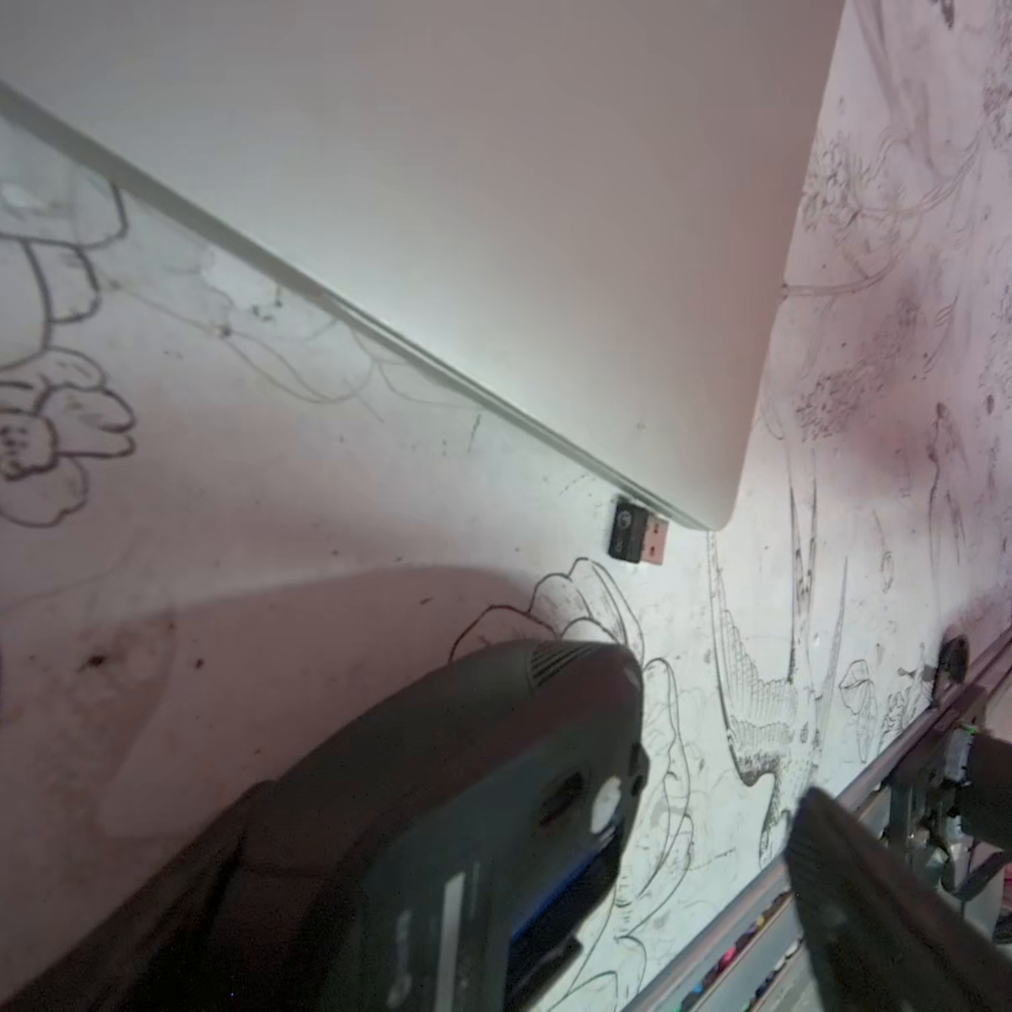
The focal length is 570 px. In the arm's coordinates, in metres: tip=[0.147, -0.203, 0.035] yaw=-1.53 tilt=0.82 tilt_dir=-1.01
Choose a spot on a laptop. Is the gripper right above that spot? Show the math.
Laptop: pixel (518, 177)
Where the gripper would land: (456, 758)
Gap right in the image ≈ 0.014 m
Gap up in the image ≈ 0.107 m
Image right, in the arm's axes = (cos(yaw), sin(yaw)) = (cos(-1.53), sin(-1.53)) = (0.041, -0.999)
Image up, in the arm's axes = (-sin(yaw), cos(yaw)) = (0.999, 0.041)
Move = gap right · image right + gap up · image up = 0.014 · (0.041, -0.999) + 0.107 · (0.999, 0.041) = (0.107, -0.010) m
Target = tip + move = (0.147, -0.203) + (0.107, -0.010) = (0.254, -0.213) m
Length of the move = √(0.107² + (-0.010)²) = 0.107 m
Lined up (within 0.02 m)? 0.107 ≥ 0.02, so no
